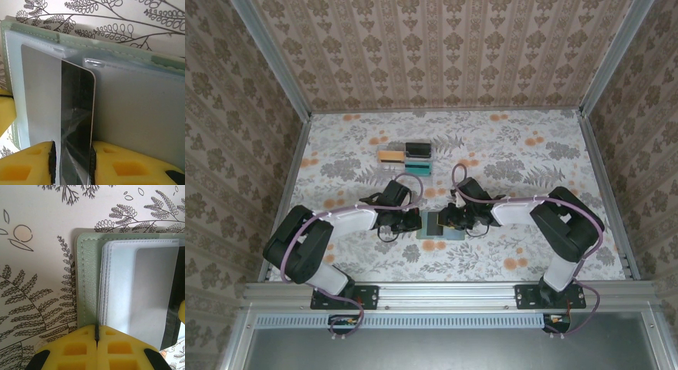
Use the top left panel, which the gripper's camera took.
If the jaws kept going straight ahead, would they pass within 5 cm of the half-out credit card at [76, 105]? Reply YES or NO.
YES
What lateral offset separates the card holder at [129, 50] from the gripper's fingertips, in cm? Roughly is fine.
Right by 2 cm
